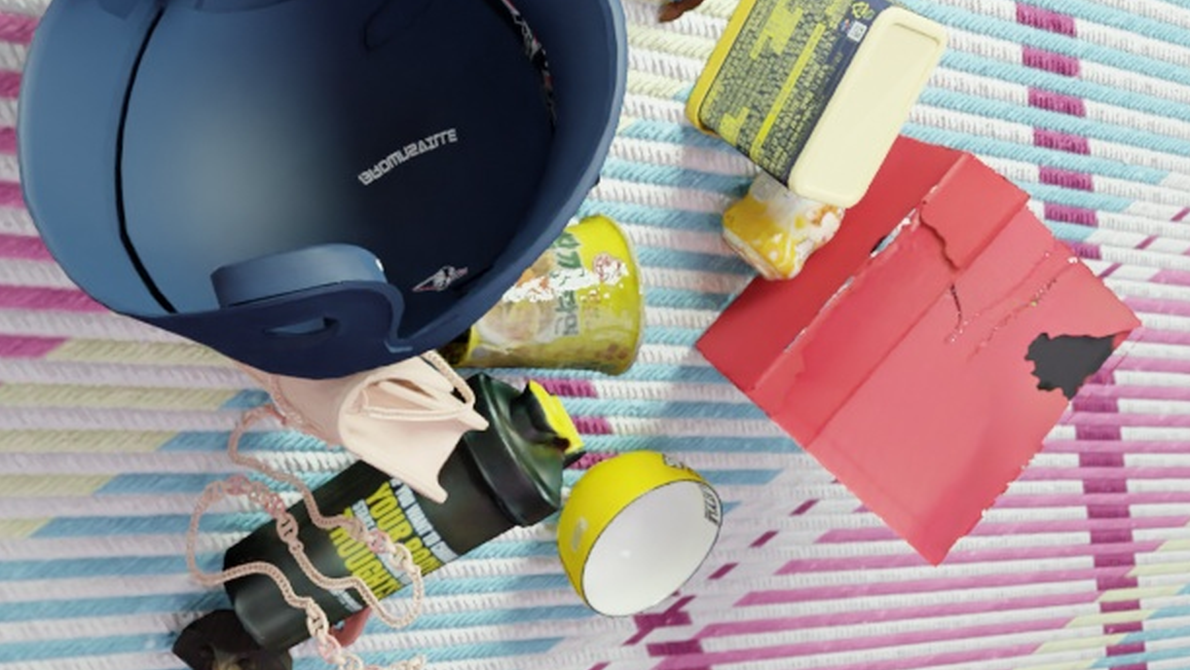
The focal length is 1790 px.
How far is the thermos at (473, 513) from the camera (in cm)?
106.7
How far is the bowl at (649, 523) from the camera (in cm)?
123.5
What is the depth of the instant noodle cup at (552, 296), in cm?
107.4
